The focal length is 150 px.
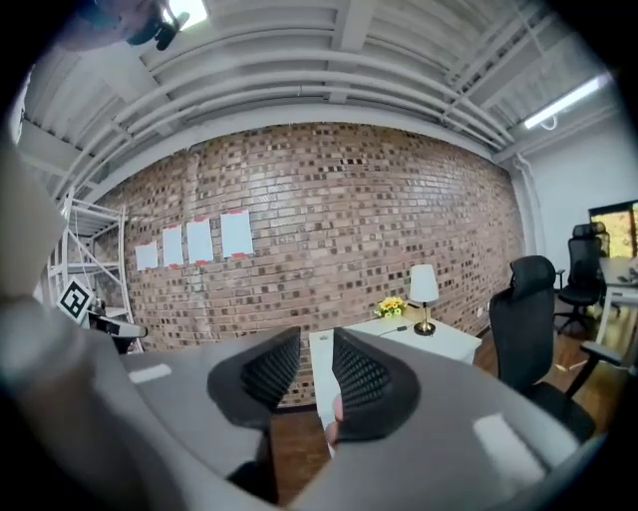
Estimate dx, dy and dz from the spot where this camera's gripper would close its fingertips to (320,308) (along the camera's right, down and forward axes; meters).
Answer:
(0.014, 0.314, 0.867)

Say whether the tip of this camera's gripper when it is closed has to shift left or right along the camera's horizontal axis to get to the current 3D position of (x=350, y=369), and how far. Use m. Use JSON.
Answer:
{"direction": "right", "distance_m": 0.027}

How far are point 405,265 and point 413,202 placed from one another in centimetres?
54.0

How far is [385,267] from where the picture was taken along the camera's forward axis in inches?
40.92

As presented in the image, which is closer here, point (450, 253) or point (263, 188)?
point (263, 188)

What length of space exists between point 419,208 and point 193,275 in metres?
1.826

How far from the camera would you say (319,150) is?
1.017 metres

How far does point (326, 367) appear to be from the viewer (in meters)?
0.592

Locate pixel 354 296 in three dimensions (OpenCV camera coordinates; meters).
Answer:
(0.242, 0.296, 1.004)

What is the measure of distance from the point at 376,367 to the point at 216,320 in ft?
3.890

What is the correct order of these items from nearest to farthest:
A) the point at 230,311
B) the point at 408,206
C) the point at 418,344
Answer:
the point at 418,344
the point at 230,311
the point at 408,206

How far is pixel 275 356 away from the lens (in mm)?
77

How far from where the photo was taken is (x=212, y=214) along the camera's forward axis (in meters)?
0.909

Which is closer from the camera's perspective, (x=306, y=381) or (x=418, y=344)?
(x=418, y=344)

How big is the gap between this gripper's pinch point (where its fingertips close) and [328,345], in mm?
822

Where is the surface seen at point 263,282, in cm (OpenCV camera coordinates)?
(-36.4, 18.7, 93.7)

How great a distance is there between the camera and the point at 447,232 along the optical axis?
1131 millimetres

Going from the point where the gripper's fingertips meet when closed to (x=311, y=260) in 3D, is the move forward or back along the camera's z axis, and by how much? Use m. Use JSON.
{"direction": "forward", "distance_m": 0.873}

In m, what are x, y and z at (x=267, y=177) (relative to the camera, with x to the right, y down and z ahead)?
(-0.366, -0.546, 0.964)

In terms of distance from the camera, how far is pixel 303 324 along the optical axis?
3.137 feet

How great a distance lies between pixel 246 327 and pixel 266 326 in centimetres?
14.3

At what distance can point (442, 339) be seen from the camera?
580 millimetres

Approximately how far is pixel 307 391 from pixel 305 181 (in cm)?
159.2

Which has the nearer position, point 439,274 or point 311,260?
point 311,260

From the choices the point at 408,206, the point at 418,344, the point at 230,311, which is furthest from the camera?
the point at 408,206

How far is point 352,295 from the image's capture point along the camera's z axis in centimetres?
100.3

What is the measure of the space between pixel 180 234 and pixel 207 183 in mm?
428
